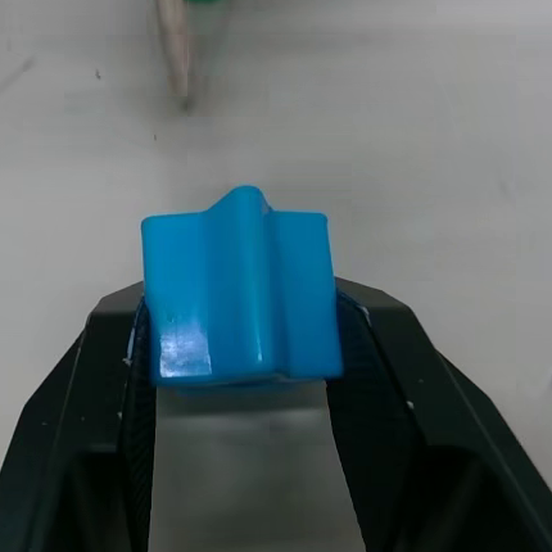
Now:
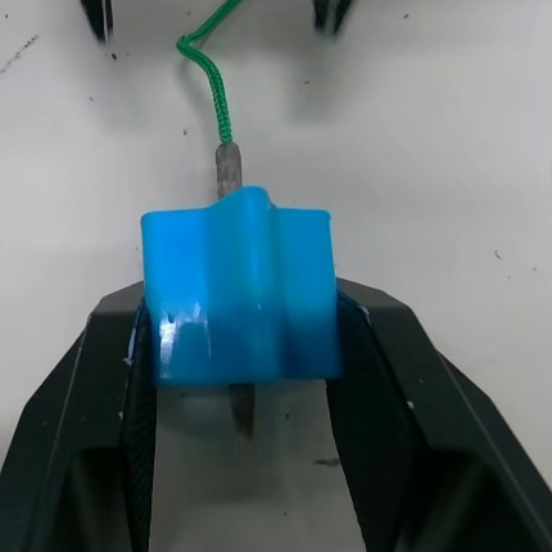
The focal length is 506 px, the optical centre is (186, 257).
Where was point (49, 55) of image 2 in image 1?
[52, 68]
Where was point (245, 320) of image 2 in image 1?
moved
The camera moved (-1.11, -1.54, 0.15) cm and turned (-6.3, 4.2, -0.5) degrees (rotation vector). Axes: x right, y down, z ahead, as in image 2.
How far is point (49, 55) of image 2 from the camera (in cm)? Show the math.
Match in image 1: (52, 68)
Lens distortion: small
Corrected for the turn = (52, 68) rotated by (6.3, -4.2, 0.5) degrees = (6, -5)
Disparity in y = -5 − 55 = -60 px
Pixels from centre = -5 − 257 = -262 px
Depth = (focal length × move down − pixels from centre × move ahead) / disparity = (506 × (-1.54) − (-262) × 0.15) / (-60) = (-779.24 − (-39.3)) / (-60) = -739.94 / (-60) = 12.3 cm
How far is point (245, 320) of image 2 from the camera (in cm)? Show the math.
Match in image 1: it moved, so can't triangulate
Depth ≈ 7.5 cm
